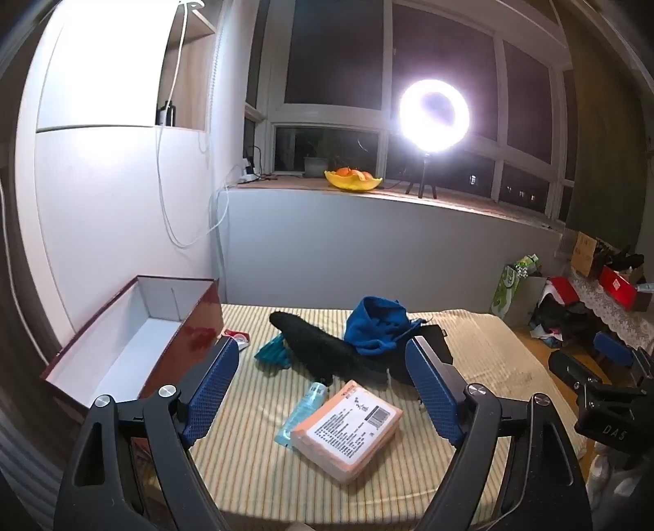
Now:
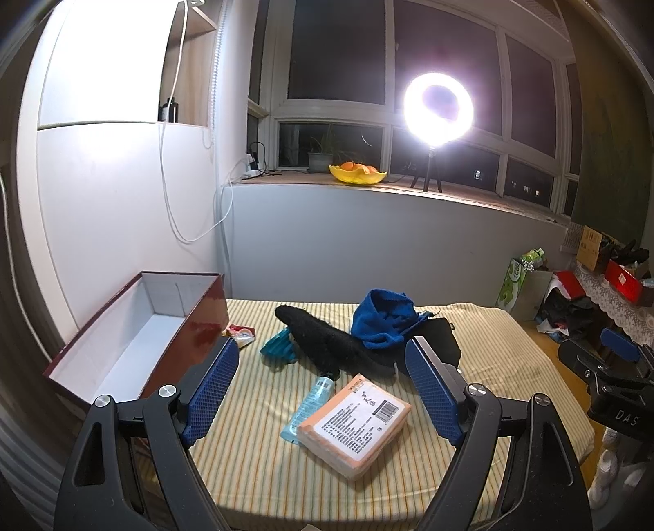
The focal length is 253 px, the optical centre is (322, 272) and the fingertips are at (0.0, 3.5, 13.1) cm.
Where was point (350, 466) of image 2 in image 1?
[343, 470]
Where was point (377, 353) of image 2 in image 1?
[370, 360]
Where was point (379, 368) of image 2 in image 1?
[372, 374]
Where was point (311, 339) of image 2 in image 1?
[304, 345]
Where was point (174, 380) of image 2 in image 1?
[173, 380]
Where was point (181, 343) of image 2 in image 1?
[177, 347]
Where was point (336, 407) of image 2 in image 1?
[329, 412]
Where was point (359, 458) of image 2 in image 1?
[351, 463]
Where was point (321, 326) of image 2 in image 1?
[315, 332]
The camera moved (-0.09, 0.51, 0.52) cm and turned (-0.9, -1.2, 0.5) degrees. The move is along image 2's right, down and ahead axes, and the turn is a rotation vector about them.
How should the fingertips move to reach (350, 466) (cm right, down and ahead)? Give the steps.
Same point in image 1: (343, 470)
Lens distortion: too large to triangulate
Estimated depth: about 18.9 cm
Right of the camera: about 2.7 cm
Down from the camera: about 18.7 cm
Offset = (right, down, depth) - fingertips = (2.7, 18.7, 18.9) - (0.0, 3.5, 13.1) = (2.7, 15.2, 5.8) cm
Is that point where the fingertips would close? no
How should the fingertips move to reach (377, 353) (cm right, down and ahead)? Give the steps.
Same point in image 1: (370, 360)
Lens distortion: small
With the camera's turn undone = (370, 360) rotated by (0.9, 1.2, -0.5) degrees = (376, 355)
Disparity in y = 355 - 353 = 2 px, too small to triangulate
Estimated depth: about 36.7 cm
Right of the camera: about 8.3 cm
Down from the camera: about 12.5 cm
Offset = (right, down, depth) - fingertips = (8.3, 12.5, 36.7) - (0.0, 3.5, 13.1) = (8.3, 9.0, 23.6) cm
Is that point where the fingertips would close? no
